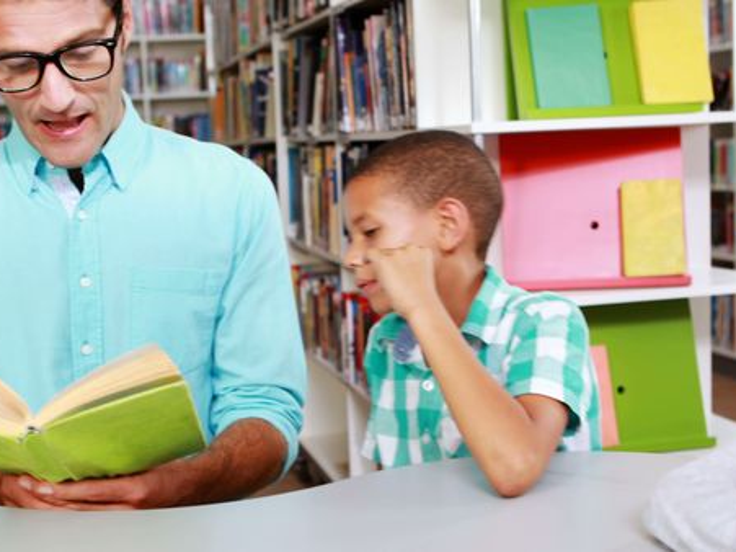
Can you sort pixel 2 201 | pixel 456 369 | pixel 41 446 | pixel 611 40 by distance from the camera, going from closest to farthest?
pixel 41 446 → pixel 456 369 → pixel 2 201 → pixel 611 40

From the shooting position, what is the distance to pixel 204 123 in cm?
711

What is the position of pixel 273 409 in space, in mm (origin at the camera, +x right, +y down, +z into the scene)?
(-118, 166, 1389)

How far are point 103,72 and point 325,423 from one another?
2.83 meters

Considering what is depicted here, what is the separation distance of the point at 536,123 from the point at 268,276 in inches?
31.4

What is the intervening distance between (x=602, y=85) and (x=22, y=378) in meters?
1.30

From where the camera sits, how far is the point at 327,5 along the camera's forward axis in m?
3.14

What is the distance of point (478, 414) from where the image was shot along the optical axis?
110 cm

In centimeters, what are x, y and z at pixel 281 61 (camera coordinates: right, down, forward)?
(-30, -74, 386)

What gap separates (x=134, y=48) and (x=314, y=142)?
3.75 metres

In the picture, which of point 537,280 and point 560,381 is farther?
point 537,280

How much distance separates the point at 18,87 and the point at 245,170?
1.03 ft

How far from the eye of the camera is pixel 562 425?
3.98 ft

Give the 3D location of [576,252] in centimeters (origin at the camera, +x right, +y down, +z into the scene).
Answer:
(42, -5, 225)

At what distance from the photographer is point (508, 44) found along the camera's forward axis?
7.37 ft

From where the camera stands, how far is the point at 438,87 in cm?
241

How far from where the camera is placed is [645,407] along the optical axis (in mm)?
2288

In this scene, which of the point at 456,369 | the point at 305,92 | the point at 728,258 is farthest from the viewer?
the point at 728,258

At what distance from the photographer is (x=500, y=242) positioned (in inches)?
87.3

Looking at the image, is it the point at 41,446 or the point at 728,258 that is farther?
the point at 728,258

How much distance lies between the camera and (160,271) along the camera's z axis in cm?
141

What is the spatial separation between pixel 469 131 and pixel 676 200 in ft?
1.64
